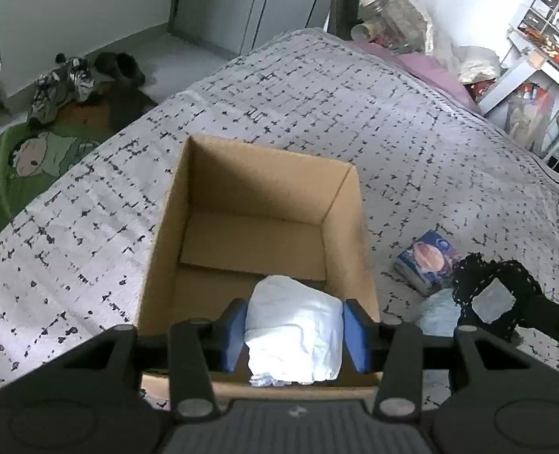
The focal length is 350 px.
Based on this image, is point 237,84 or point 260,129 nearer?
point 260,129

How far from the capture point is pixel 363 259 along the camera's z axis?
0.252 m

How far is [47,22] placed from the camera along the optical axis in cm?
87.3

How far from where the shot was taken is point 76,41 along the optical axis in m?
1.062

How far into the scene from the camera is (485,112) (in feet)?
2.780

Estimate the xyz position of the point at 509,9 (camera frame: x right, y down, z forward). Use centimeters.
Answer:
(75.7, -72.9, 79.0)

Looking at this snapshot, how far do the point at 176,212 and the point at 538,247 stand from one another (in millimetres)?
537

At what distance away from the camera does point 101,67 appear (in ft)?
3.800

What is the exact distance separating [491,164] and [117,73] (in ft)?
4.150

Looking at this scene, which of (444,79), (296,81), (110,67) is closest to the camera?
(296,81)

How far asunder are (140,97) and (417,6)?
96.8cm

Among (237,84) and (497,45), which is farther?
(497,45)

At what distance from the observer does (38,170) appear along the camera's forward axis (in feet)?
2.799

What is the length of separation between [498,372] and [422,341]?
0.084ft

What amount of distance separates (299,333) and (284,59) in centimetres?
57.3

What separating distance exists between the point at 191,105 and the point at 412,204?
32.5 centimetres

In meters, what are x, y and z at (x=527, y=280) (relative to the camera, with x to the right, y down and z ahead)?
(0.145, 0.032, 0.163)

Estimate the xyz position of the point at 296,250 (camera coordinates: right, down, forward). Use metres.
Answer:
(0.017, 0.024, 0.347)

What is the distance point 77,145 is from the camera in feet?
3.104

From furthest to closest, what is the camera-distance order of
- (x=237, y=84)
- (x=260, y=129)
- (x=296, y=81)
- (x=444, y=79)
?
(x=444, y=79) > (x=296, y=81) > (x=237, y=84) > (x=260, y=129)

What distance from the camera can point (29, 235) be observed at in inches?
10.74

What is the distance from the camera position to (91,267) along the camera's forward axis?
0.284 metres

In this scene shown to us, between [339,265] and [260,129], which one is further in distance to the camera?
[260,129]
